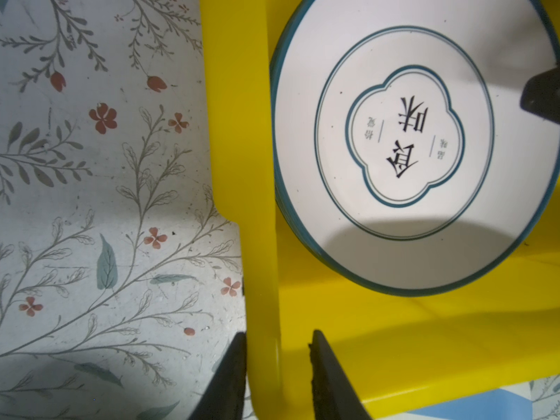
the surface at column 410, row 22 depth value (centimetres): 15
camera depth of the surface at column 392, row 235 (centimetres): 17
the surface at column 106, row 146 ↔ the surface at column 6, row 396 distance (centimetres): 17
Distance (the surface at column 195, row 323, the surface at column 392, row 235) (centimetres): 15
